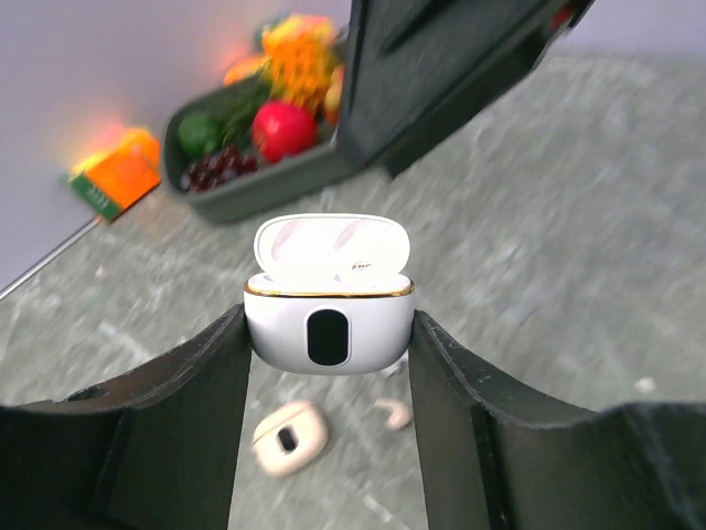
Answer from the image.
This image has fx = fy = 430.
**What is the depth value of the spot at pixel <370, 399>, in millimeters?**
Roughly 339 mm from the viewpoint.

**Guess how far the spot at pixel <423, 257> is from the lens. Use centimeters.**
41.4 cm, roughly.

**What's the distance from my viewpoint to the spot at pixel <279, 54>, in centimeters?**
Depth: 55.7 cm.

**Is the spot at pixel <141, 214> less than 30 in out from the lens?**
yes

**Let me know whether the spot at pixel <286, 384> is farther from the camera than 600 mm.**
no

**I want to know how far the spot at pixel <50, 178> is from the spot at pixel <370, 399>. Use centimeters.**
It comes to 53.2 cm.

